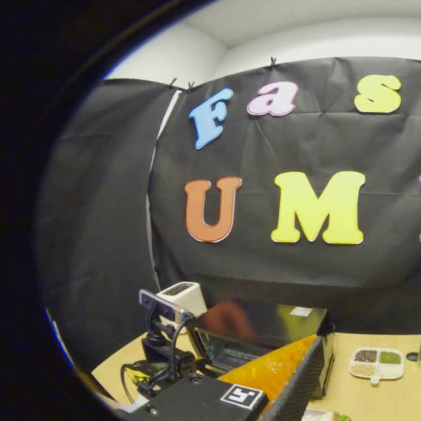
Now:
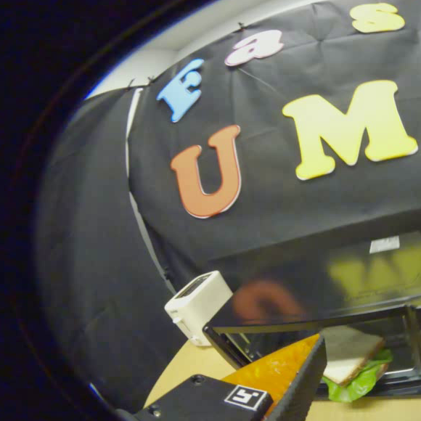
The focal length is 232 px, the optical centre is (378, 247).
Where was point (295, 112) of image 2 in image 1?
[282, 183]
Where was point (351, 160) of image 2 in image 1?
[311, 238]
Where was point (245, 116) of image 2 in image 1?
[248, 172]
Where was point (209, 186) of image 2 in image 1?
[208, 219]
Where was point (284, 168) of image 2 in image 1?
[264, 227]
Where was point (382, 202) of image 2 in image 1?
[323, 273]
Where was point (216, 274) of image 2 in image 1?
[197, 285]
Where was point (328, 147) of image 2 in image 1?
[298, 222]
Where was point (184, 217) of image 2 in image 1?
[183, 232]
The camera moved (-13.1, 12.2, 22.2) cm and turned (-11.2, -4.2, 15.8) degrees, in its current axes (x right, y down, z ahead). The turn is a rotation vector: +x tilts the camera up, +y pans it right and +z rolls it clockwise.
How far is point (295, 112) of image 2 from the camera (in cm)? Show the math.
In image 1: (282, 183)
Lens distortion: too large to triangulate
Estimated depth ≈ 51.3 cm
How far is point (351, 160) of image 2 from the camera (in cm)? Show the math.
In image 1: (311, 238)
Lens distortion: too large to triangulate
Estimated depth ≈ 56.8 cm
